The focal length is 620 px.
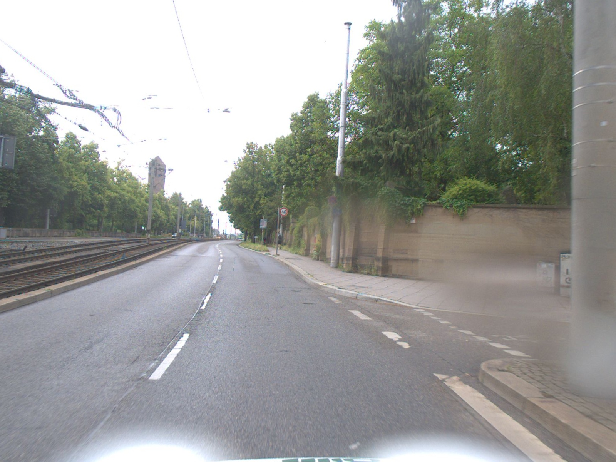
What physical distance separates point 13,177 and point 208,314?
53.8 meters

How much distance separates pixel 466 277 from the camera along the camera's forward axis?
22.8 m

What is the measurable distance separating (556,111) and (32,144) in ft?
172

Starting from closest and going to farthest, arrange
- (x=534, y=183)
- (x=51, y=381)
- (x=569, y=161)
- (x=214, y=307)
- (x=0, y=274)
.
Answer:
(x=51, y=381)
(x=214, y=307)
(x=0, y=274)
(x=569, y=161)
(x=534, y=183)

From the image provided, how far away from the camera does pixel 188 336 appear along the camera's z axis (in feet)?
29.8

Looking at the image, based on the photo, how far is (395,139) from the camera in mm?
24340

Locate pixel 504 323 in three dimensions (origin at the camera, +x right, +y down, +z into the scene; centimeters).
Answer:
(379, 171, 1208)

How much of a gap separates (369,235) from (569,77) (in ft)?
29.9

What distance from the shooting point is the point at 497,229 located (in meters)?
22.6

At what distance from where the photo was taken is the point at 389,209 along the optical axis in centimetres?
2363

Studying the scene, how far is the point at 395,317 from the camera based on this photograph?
12.3m

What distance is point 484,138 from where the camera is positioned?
26.0 meters

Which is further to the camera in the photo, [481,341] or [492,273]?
[492,273]

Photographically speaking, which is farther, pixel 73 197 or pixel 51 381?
pixel 73 197

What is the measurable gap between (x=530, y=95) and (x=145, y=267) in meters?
15.0

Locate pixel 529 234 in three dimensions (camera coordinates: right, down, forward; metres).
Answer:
(7.67, 0.12, 21.70)

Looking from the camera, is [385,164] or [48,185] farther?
[48,185]

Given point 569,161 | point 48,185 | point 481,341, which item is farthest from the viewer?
point 48,185

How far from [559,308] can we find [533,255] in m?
6.18

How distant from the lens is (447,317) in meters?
12.7

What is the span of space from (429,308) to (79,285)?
28.3 ft

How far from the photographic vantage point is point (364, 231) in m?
25.3

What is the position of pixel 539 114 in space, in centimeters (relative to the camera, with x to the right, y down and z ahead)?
(798, -384, 2154)
